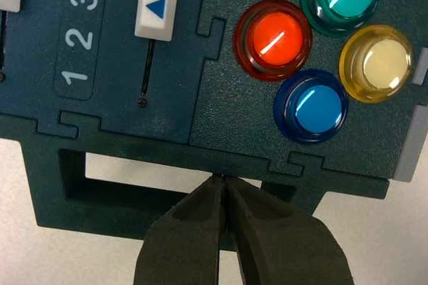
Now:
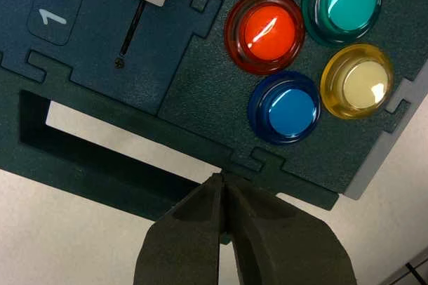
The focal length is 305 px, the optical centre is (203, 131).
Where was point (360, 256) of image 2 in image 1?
out of view
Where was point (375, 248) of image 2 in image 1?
out of view
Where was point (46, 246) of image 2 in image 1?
out of view
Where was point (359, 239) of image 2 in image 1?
out of view
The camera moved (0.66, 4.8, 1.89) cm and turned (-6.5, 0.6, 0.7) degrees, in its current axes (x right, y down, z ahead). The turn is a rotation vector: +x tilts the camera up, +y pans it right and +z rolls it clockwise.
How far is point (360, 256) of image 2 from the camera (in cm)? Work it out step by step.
Same point in image 1: out of view, so can't triangulate
Depth ≈ 28.4 cm
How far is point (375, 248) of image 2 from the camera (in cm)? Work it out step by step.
Same point in image 1: out of view, so can't triangulate
Depth ≈ 28.3 cm
